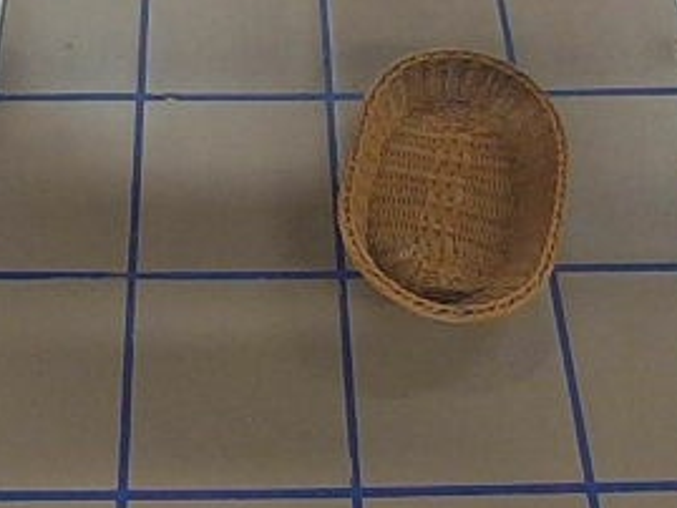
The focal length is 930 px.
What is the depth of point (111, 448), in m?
0.971
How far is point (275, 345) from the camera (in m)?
1.027
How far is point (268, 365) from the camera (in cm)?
101.0
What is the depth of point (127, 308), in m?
1.044
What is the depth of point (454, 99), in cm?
115.5
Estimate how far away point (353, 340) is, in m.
1.024
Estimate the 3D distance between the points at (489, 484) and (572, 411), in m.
0.122
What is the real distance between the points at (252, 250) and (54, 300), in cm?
23.4
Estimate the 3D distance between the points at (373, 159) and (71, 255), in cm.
37.2
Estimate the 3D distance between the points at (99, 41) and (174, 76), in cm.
11.6
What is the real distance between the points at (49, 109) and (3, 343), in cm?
30.5
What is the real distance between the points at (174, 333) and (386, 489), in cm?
27.5
